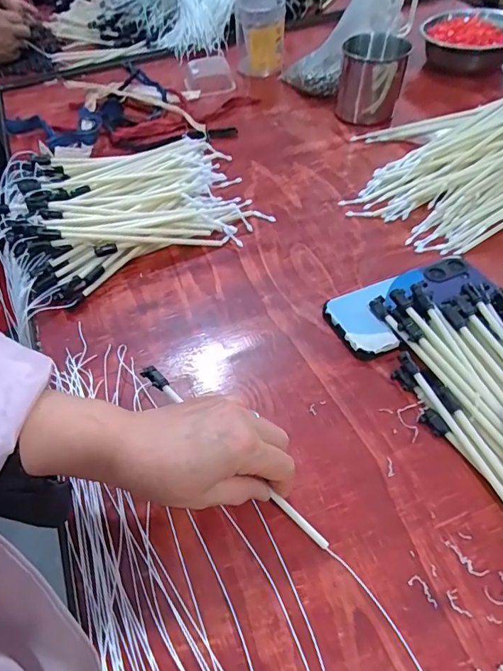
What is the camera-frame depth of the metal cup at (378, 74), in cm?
66.7
